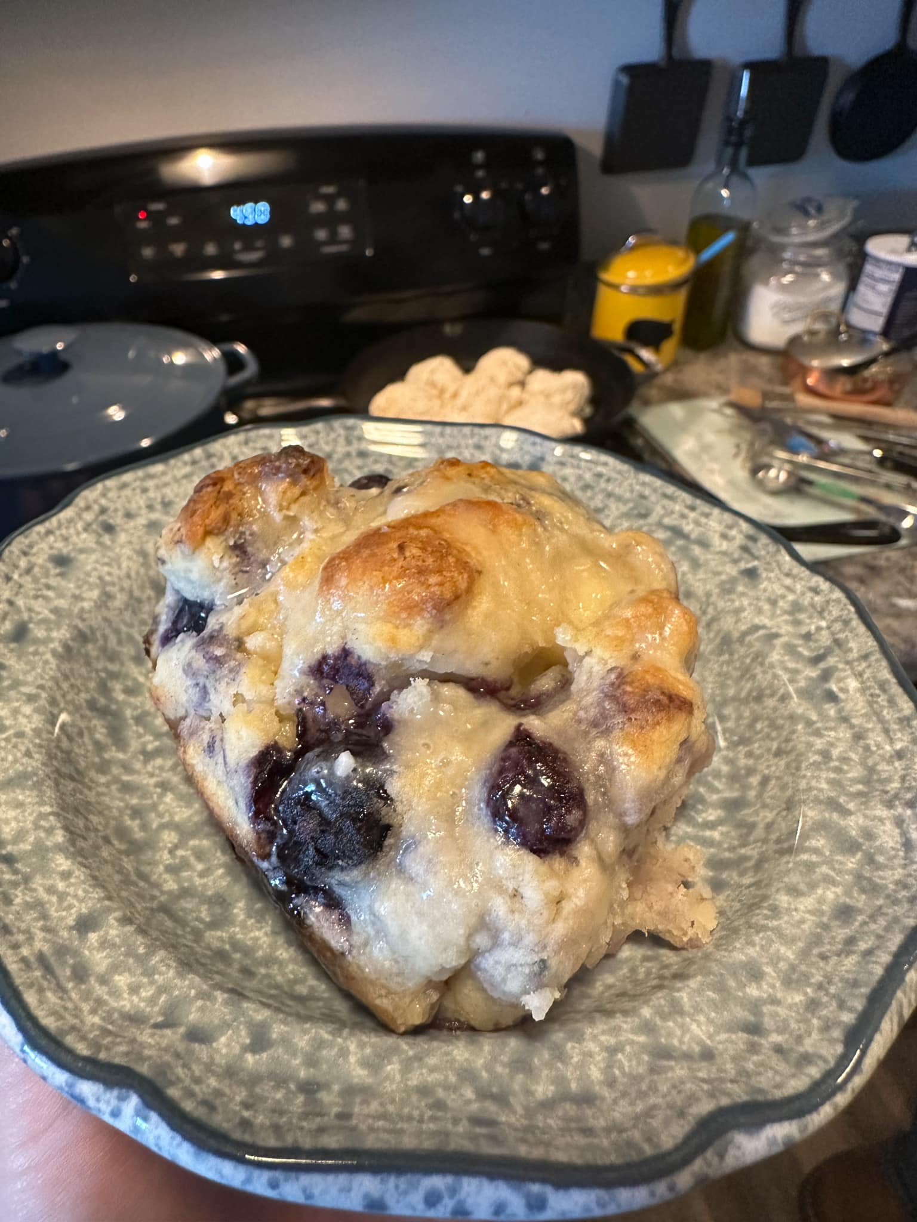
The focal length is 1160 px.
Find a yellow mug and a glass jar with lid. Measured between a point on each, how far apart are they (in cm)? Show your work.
Yellow mug: pixel (643, 295), depth ≈ 100.6 cm
Glass jar with lid: pixel (794, 270), depth ≈ 106.3 cm
Gap across the image ≈ 15.1 cm
Depth gap = 106.3 − 100.6 = 5.7 cm
Distance = √(gap across the image² + depth gap²) = √(15.1² + 5.7²) = 16.1 cm
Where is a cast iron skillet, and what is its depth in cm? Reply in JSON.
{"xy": [485, 340], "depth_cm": 100.3}
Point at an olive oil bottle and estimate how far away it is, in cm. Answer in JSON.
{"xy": [713, 222], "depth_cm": 106.1}
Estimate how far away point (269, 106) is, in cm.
94.0
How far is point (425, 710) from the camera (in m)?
0.576
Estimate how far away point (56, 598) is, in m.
0.698
